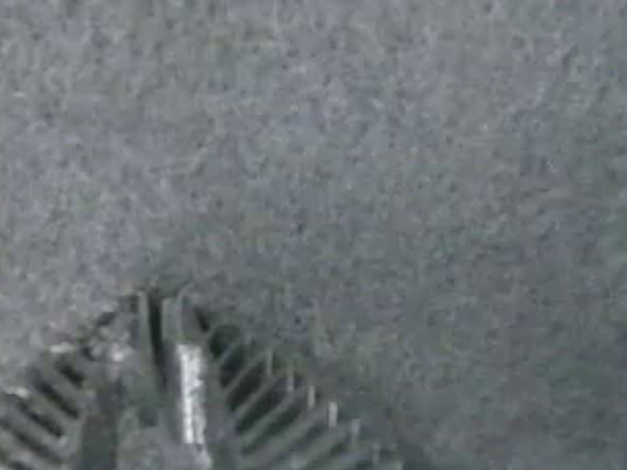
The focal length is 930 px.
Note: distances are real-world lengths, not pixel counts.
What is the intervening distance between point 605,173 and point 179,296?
2.14 inches

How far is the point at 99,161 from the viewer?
10.9 cm

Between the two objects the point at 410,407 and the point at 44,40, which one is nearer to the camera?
the point at 44,40

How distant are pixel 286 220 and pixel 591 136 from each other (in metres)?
0.038

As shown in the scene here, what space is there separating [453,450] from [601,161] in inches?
1.68

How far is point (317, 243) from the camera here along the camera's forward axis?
0.115 metres

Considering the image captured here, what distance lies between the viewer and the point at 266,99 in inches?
4.29

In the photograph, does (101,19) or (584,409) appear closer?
(101,19)

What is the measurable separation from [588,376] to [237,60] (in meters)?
0.062

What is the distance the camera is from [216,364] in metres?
0.106

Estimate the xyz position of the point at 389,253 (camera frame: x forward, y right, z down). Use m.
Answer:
(0.117, 0.009, 0.002)

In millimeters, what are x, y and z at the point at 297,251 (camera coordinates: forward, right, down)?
(115, -2, 2)

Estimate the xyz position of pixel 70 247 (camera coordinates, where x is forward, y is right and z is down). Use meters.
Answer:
(0.112, -0.030, 0.002)

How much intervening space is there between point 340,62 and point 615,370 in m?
0.055

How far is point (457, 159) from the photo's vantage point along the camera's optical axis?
0.115 metres

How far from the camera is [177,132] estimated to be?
109 millimetres

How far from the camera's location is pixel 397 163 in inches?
4.51

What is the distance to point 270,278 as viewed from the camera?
0.116 m

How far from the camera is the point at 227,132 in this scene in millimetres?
110
